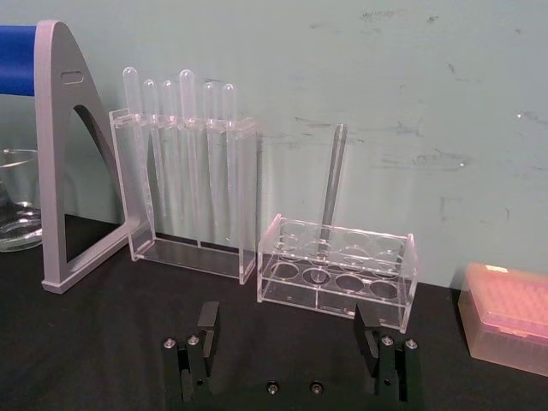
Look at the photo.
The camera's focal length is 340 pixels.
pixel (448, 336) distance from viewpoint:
33cm
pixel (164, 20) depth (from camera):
38cm
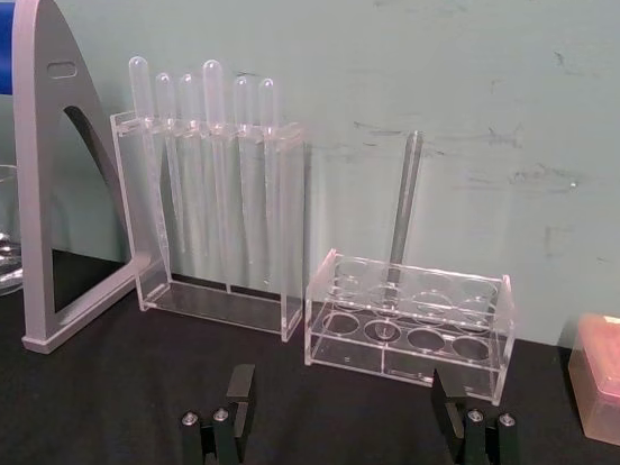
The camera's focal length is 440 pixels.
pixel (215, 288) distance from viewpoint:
48cm
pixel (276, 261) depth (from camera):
46cm
